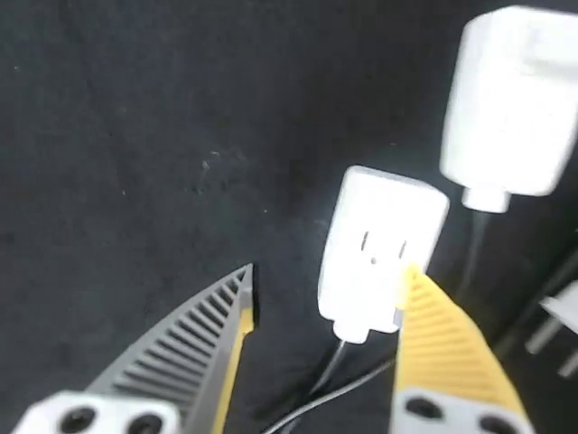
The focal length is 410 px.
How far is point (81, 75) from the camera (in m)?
0.125
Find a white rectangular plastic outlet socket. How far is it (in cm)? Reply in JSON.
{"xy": [388, 216], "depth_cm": 11.4}
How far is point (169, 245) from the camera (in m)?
0.140
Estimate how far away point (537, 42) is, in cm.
9.7
